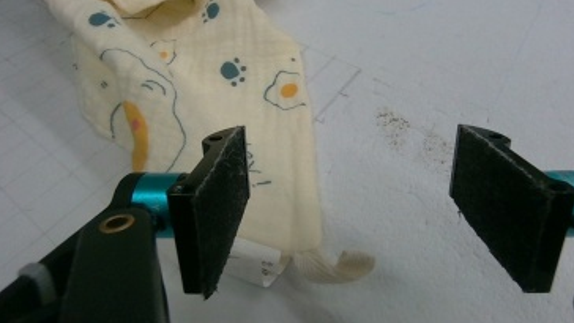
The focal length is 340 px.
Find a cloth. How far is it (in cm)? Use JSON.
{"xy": [191, 70], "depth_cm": 20.3}
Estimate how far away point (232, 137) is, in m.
0.092
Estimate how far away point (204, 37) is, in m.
0.214
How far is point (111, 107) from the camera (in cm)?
17.1
